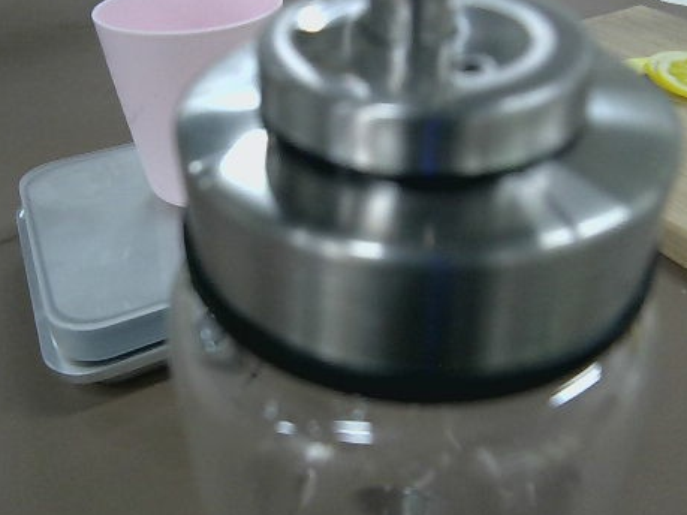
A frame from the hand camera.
**Question:** By what amount is the point at [636, 9] deeper than the point at [65, 325], in m? A rough figure will do.
**Answer:** 0.31 m

**Question:** Not the pixel distance, the real one: how far is the point at [65, 325] from the point at [144, 27], in m? A rough figure will do.
**Answer:** 0.14 m

**Question:** I'd like the distance from the camera to the point at [144, 27]. Report lengths in m. A rough figure will do.
**Answer:** 0.30 m

**Question:** Check which of the point at [651, 316] and the point at [627, 454] is farther from the camera.
**Answer:** the point at [651, 316]

**Question:** Is the point at [104, 346] at less than 0.6 m from the camera?
**Answer:** yep

**Question:** What's the camera depth reading for the point at [148, 54], in m? A rough figure will do.
**Answer:** 0.25 m

